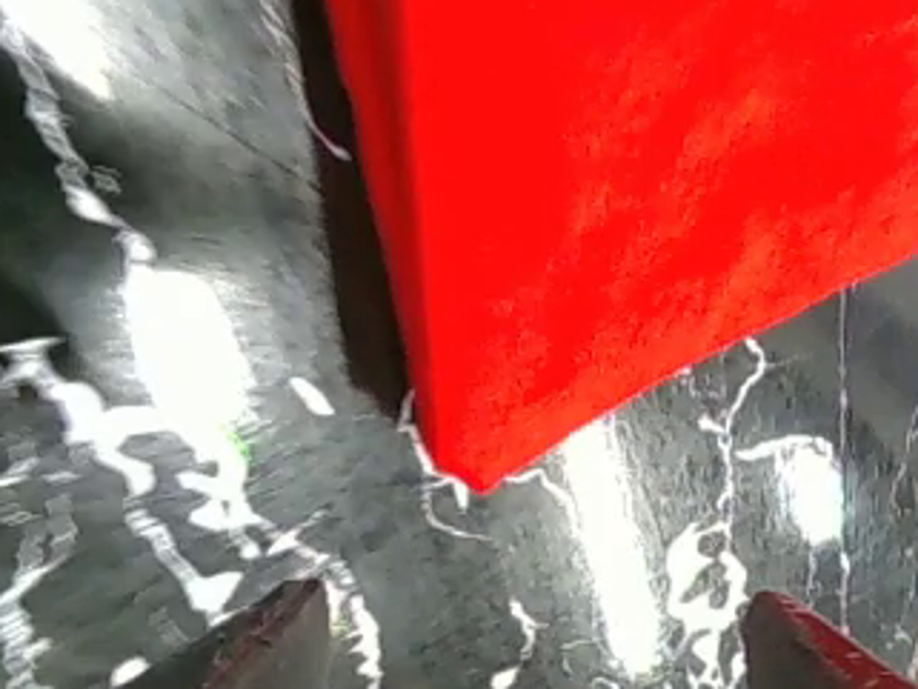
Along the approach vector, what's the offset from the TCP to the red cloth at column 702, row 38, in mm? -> around 96mm
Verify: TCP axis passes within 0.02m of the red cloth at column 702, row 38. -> no
